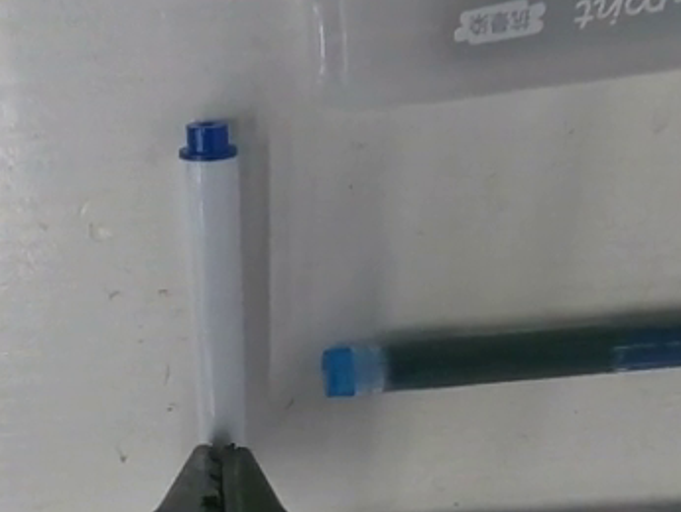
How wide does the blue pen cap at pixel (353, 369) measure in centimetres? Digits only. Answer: 1.2
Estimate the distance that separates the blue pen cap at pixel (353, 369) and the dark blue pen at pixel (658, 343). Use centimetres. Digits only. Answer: 5.9
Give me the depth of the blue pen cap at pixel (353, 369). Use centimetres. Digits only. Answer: 14.5
